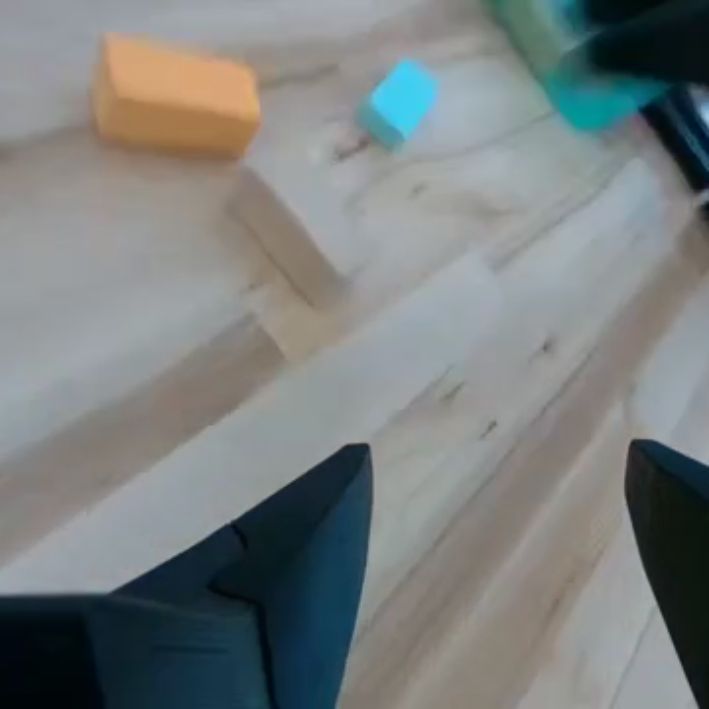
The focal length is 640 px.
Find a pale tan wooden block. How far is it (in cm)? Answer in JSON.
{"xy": [286, 205], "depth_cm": 28.0}
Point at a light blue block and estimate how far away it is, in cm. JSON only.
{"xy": [396, 107], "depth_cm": 36.1}
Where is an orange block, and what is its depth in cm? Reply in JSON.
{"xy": [172, 95], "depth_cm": 25.4}
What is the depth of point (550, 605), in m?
0.311
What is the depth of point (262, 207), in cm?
28.8
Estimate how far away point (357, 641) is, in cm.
24.7
